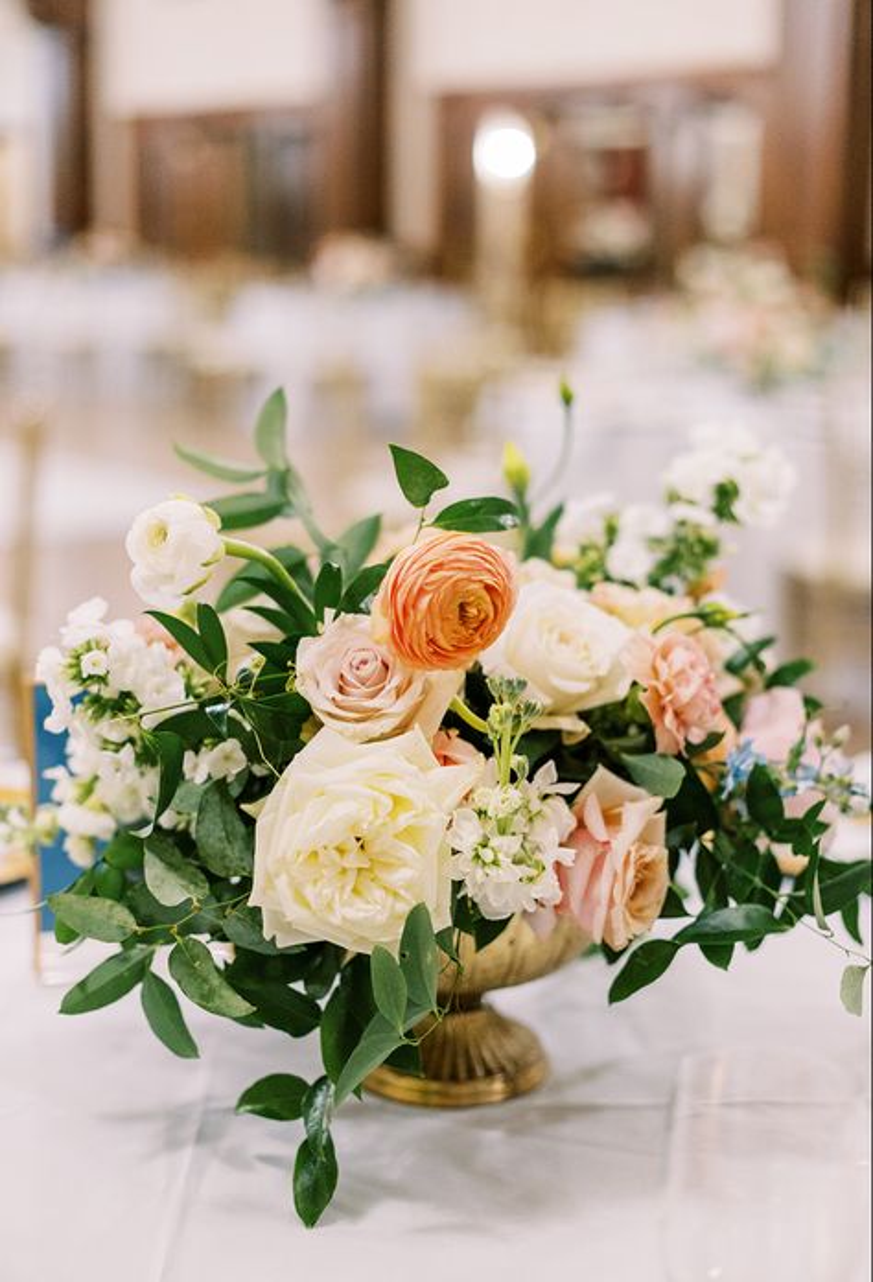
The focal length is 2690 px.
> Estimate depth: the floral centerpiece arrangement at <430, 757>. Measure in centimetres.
121.9 centimetres
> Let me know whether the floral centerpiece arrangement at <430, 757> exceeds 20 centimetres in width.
yes
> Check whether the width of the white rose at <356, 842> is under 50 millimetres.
no
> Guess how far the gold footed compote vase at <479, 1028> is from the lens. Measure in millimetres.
1395 millimetres
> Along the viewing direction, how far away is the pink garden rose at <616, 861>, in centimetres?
124.4 centimetres
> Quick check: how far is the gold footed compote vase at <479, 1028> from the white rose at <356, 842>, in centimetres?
23.8 centimetres
